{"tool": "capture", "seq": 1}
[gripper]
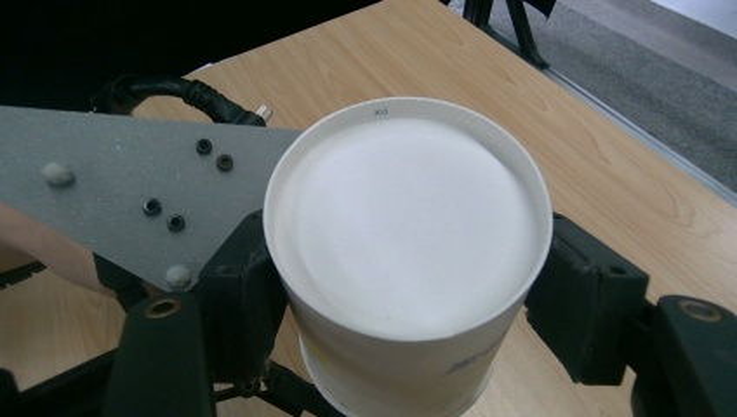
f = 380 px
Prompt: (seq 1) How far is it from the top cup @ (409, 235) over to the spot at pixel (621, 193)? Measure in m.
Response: Just about 0.341 m.

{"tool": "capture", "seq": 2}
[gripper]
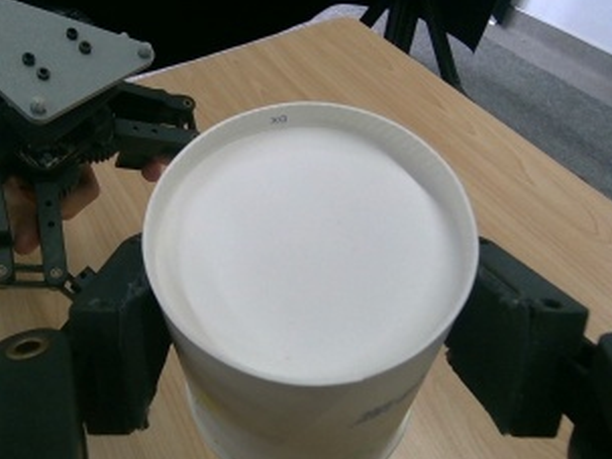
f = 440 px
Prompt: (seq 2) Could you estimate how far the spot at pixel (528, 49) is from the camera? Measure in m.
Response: I'd say 1.753 m.

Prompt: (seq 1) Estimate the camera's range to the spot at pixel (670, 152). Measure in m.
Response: 1.103 m from the camera.

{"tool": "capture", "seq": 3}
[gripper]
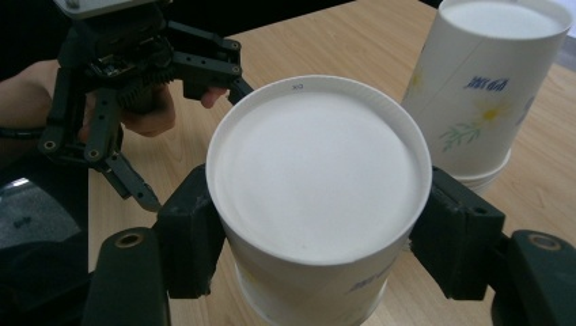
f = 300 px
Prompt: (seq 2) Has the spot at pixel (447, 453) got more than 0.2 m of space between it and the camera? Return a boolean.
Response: True

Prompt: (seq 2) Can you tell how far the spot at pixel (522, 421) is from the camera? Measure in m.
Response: Maybe 0.076 m.

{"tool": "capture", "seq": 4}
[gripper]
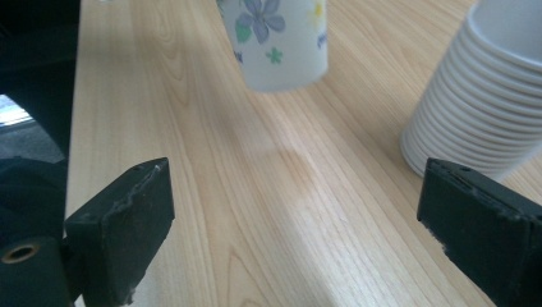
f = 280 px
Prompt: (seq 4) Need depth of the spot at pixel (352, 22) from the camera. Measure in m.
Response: 0.335 m or so.

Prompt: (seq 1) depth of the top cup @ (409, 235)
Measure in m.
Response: About 0.076 m from the camera.

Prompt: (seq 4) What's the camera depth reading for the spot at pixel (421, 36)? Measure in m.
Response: The spot at pixel (421, 36) sits about 0.312 m away.

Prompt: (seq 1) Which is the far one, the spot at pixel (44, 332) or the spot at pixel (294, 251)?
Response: The spot at pixel (44, 332), by depth.

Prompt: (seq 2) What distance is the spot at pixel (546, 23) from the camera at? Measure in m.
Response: Close to 1.707 m.

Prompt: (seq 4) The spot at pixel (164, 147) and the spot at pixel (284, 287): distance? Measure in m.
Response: 0.140 m

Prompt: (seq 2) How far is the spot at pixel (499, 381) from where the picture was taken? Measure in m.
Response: It's 0.079 m away.

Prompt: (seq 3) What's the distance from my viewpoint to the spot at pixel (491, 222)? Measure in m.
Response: Estimated at 0.066 m.

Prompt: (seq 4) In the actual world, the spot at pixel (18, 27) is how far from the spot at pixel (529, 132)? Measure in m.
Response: It's about 0.563 m.

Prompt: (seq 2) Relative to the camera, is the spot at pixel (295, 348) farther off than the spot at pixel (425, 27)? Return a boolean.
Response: False

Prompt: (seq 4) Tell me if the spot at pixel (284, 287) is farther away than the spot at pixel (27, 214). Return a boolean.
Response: False

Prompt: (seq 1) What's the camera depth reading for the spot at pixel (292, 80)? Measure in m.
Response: It's roughly 0.453 m from the lens.

